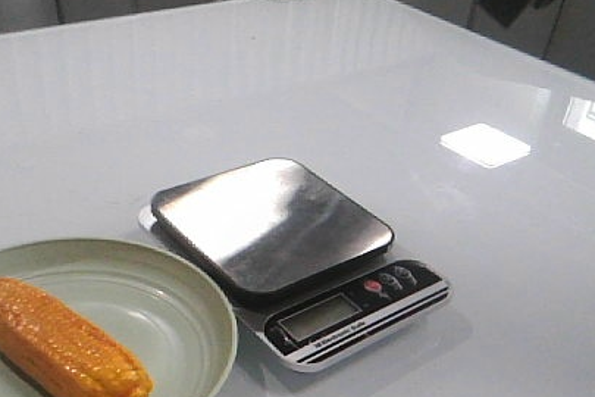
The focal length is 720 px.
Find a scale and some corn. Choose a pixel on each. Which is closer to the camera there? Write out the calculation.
Scale: pixel (303, 262), depth ~ 47.8 cm
Corn: pixel (55, 344), depth ~ 38.9 cm
Depths: 38.9 < 47.8
Answer: corn
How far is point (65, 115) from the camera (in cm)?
70.9
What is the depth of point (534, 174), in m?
0.690
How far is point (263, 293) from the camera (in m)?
0.450
